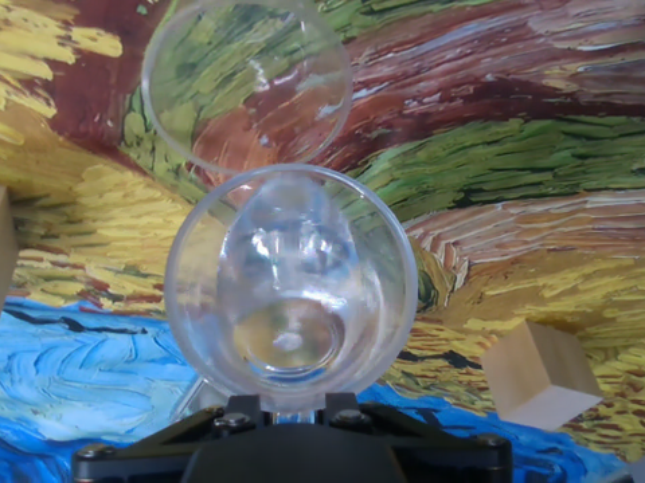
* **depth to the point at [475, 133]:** 14.0 in
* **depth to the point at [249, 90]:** 12.5 in
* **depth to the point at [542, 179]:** 15.3 in
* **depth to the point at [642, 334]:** 21.0 in
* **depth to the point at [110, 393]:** 20.5 in
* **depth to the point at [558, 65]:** 12.9 in
